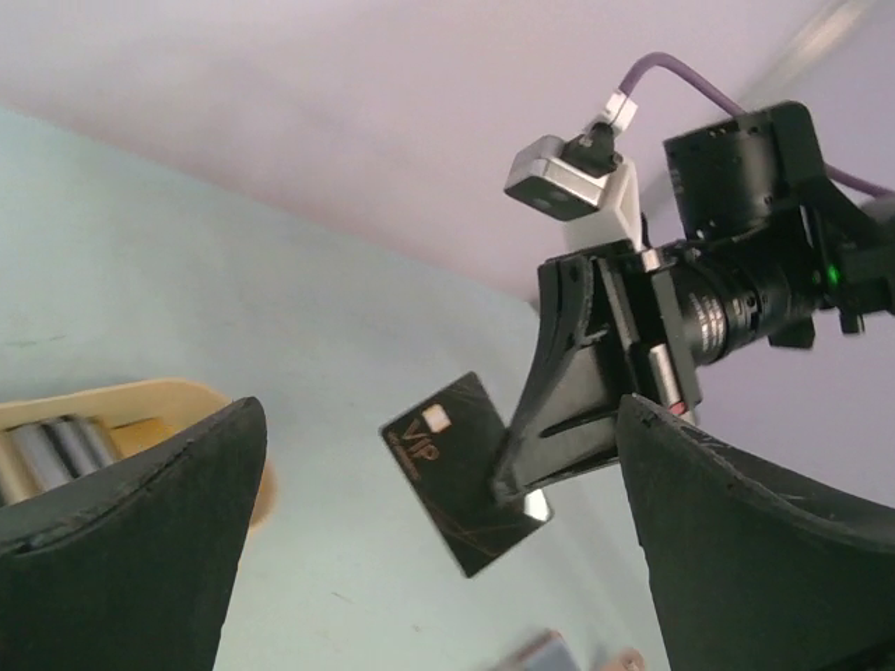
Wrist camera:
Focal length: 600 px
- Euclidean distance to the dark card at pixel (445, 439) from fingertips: 13.0 cm.
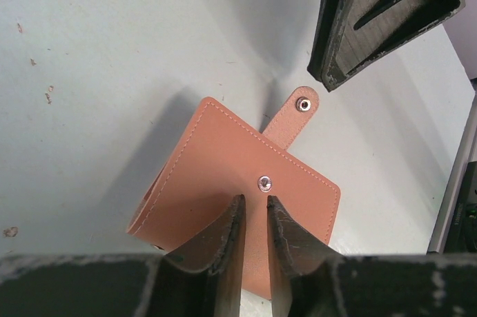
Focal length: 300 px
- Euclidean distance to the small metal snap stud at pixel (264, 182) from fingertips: 1.6 cm.
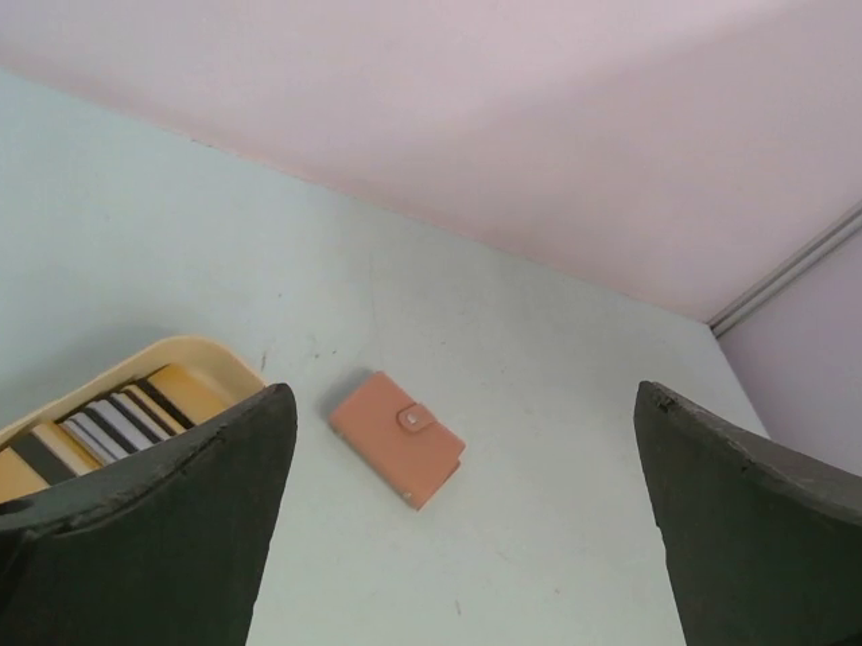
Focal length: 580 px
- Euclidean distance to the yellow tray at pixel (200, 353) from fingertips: 32.5 cm.
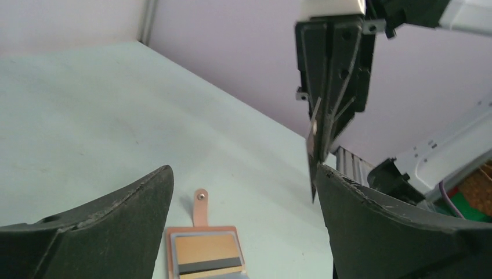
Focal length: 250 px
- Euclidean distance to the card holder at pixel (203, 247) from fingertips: 22.5 cm.
